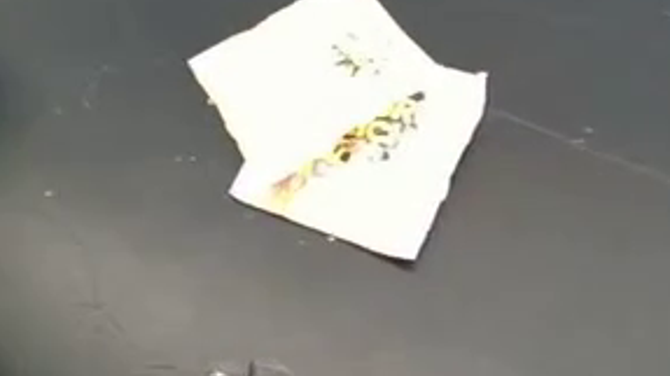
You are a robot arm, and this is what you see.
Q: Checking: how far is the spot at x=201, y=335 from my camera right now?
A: Its depth is about 29.3 cm.
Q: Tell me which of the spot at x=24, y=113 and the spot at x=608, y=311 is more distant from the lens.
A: The spot at x=24, y=113.
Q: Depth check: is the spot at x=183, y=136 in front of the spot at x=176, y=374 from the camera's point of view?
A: No
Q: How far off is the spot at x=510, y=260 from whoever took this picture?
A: Approximately 29.4 cm.
